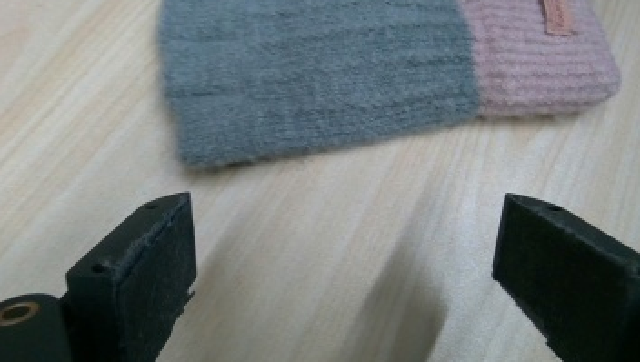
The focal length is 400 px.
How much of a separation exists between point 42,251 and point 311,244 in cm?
7.6

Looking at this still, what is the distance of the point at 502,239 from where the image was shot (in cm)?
9.2

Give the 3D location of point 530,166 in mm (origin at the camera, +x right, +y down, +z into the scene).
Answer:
(73, -5, 139)

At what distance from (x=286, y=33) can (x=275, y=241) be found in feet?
0.228

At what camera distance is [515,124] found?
0.145 metres

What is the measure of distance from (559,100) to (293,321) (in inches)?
4.61

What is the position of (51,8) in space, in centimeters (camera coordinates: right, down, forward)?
(-9.5, -6.1, 13.8)

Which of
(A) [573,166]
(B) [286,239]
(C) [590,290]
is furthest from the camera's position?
(A) [573,166]

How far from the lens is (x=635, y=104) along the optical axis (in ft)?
0.514

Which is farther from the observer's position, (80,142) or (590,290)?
(80,142)

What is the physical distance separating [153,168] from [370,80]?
0.074 meters

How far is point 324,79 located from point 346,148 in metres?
0.023

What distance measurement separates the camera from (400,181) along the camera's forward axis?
0.130 meters

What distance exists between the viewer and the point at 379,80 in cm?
13.0

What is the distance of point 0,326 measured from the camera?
56 mm

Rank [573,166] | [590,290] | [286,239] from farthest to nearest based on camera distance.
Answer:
[573,166], [286,239], [590,290]

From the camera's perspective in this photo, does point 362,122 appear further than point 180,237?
Yes

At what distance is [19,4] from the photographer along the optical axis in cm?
13.7

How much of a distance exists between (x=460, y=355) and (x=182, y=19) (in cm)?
14.0

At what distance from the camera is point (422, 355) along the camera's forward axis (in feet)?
0.363

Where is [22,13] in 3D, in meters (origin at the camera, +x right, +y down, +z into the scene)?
(-0.104, -0.058, 0.136)

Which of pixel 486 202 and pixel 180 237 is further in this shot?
pixel 486 202

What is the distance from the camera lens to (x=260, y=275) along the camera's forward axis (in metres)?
0.113
